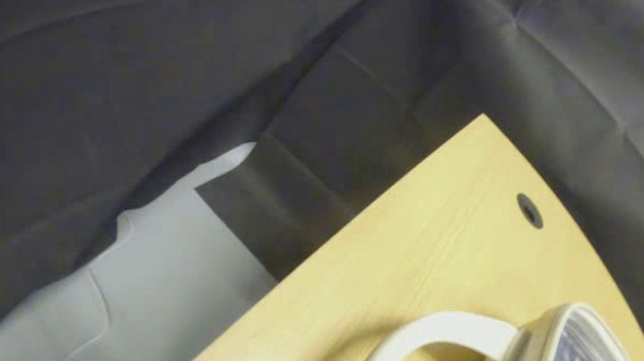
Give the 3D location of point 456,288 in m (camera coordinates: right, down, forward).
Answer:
(0.134, 0.120, 0.310)

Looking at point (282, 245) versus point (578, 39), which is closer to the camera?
point (578, 39)

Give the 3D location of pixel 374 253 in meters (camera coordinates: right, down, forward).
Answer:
(0.046, 0.072, 0.298)

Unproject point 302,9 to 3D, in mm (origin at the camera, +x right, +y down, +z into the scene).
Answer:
(-57, -436, 685)

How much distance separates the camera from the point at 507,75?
0.743 m

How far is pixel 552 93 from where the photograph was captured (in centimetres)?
68.9

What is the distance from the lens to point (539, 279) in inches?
14.73

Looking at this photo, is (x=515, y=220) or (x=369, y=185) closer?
(x=515, y=220)

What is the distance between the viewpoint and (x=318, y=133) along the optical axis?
43.21 inches

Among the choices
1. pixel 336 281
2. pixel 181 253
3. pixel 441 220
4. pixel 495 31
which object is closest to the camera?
pixel 336 281

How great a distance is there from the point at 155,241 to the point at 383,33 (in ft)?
3.155

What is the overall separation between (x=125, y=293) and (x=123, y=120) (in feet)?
1.943

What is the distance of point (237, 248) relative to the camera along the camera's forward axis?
1.070 m

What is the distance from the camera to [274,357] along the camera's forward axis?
19.8 centimetres

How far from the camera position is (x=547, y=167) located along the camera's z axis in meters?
0.734

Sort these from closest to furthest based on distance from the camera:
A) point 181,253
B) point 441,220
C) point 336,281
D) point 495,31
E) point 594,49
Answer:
point 336,281, point 441,220, point 594,49, point 495,31, point 181,253

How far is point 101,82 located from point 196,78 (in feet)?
0.748

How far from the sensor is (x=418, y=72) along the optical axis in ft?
2.861

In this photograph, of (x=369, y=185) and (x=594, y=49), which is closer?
(x=594, y=49)

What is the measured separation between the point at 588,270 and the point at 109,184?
0.977 meters

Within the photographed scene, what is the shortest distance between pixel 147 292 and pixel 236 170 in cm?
57.5

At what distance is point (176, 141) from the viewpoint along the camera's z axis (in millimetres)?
779

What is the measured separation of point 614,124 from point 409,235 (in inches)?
27.62
